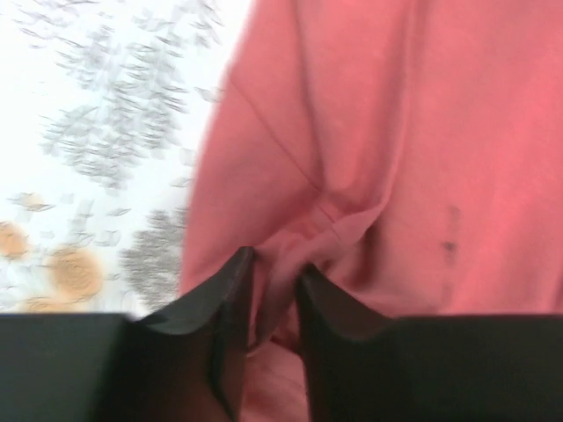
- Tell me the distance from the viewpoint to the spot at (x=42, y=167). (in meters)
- Depth: 0.163 m.
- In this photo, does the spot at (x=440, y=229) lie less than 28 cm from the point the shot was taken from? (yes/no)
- Yes.
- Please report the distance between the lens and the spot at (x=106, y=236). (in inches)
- About 6.7 in.
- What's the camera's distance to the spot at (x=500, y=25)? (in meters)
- Its depth is about 0.124 m.
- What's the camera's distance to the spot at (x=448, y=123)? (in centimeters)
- About 13.4 cm from the camera.
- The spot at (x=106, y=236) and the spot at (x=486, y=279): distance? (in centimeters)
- It comes to 18.2 cm.
